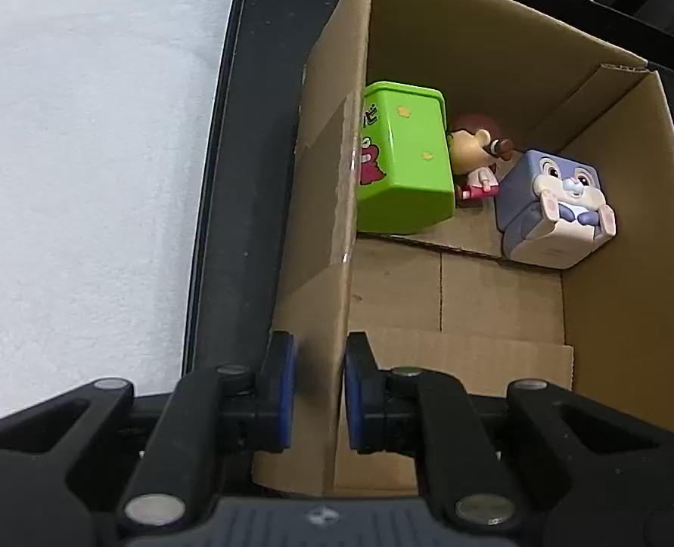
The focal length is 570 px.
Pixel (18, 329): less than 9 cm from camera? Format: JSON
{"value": false}
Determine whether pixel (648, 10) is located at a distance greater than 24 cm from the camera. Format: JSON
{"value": true}
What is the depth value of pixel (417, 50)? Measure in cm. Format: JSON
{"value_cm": 23.1}
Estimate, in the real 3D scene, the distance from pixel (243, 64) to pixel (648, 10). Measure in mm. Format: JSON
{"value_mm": 558}
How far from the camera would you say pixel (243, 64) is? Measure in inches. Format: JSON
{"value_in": 11.1}
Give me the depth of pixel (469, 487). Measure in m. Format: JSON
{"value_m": 0.067}
